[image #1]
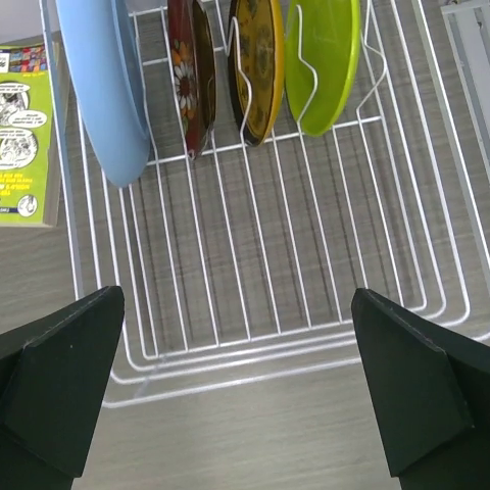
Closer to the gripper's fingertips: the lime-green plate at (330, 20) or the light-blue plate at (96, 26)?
The light-blue plate.
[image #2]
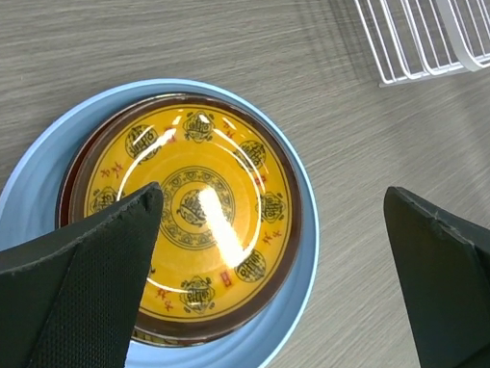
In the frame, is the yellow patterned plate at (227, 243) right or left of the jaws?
Left.
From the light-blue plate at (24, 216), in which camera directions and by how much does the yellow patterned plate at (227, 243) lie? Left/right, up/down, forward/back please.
97 mm to the right, 29 mm down and 59 mm forward.
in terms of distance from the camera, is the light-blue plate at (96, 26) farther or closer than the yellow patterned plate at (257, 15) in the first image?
Closer.
